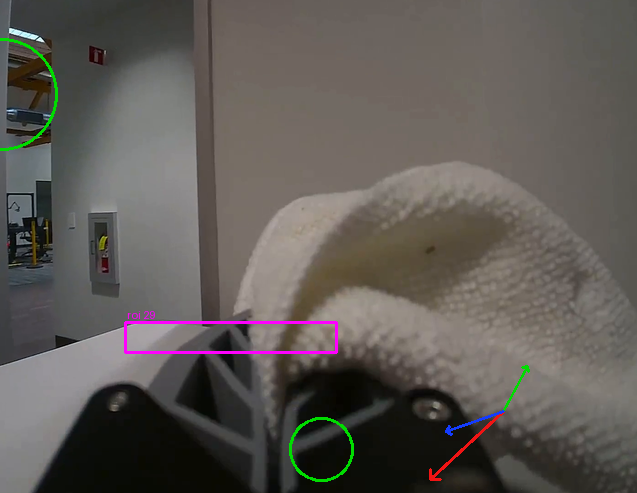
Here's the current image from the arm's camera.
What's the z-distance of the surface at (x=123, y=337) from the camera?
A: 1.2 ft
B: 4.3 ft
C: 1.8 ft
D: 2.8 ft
C: 1.8 ft

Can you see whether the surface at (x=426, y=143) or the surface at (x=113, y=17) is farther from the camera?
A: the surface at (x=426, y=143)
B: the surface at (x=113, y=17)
B: the surface at (x=113, y=17)

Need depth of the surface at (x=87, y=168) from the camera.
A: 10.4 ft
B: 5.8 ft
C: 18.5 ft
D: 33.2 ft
A: 10.4 ft

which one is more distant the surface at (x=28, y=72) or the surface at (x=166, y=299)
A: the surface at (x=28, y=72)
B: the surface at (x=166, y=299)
A: the surface at (x=28, y=72)

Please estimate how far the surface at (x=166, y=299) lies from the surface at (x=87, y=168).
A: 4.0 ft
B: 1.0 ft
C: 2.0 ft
A: 4.0 ft

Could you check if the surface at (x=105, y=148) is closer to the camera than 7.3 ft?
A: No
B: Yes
A: No

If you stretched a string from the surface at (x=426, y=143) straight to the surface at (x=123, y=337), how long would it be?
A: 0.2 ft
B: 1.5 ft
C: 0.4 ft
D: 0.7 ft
B: 1.5 ft

